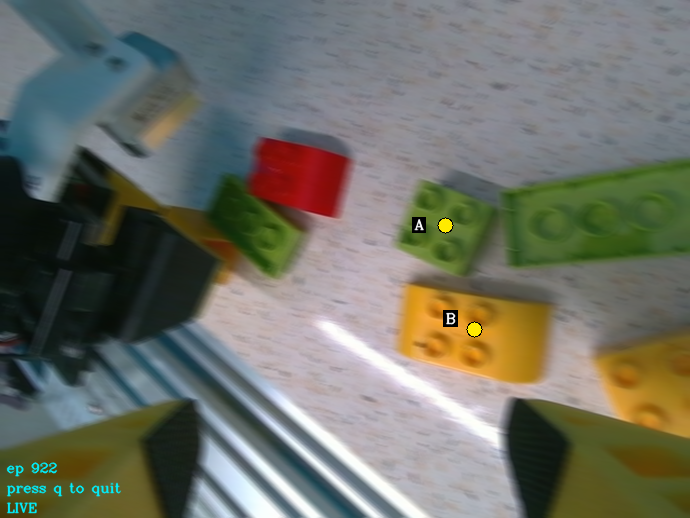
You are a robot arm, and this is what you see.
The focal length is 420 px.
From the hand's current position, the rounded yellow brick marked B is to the right.
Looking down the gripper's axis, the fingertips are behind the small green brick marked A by 0.094 m.
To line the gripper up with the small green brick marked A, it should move 0.039 m right and 0.010 m up.
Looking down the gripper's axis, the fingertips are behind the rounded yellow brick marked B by 0.070 m.
